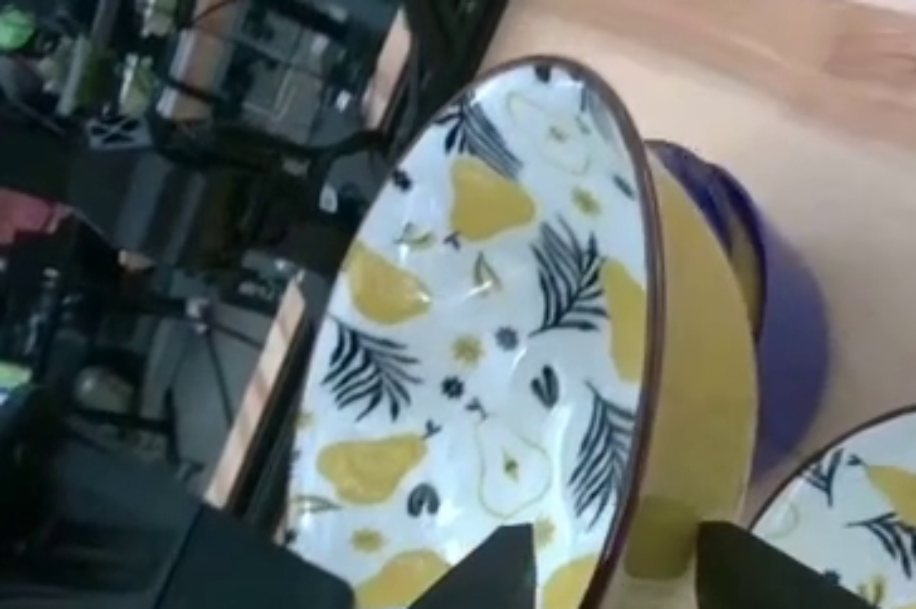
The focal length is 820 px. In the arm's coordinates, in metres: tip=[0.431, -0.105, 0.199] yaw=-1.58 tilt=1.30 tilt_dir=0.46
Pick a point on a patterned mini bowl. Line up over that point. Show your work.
Patterned mini bowl: at (529, 386)
Where the gripper would land: (644, 571)
Gap right in the picture ≈ -0.033 m
Gap up in the picture ≈ 0.060 m
Picture right, in the arm's axes = (cos(yaw), sin(yaw)) = (cos(-1.58), sin(-1.58)) = (-0.009, -1.000)
Picture up, in the arm's axes = (-sin(yaw), cos(yaw)) = (1.000, -0.009)
Move = gap right × picture right + gap up × picture up = -0.033 × (-0.009, -1.000) + 0.060 × (1.000, -0.009) = (0.060, 0.032) m
Goal = tip + move = (0.431, -0.105) + (0.060, 0.032) = (0.491, -0.073) m
Length of the move = √(0.060² + 0.032²) = 0.068 m
Already lined up (within 0.02 m)? 0.068 ≥ 0.02, so no
